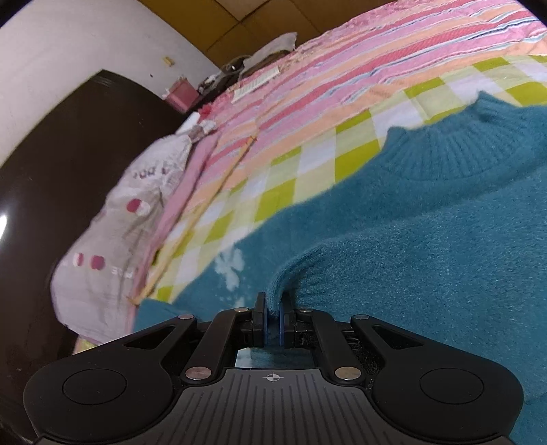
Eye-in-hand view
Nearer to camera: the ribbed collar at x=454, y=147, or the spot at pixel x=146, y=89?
The ribbed collar at x=454, y=147
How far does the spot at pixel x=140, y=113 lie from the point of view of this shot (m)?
0.980 m
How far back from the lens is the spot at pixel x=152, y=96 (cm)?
104.5 cm
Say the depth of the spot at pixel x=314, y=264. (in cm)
14.5 cm
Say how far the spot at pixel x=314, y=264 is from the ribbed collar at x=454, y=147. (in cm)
15.0 cm
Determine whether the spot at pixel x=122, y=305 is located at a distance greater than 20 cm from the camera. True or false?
True
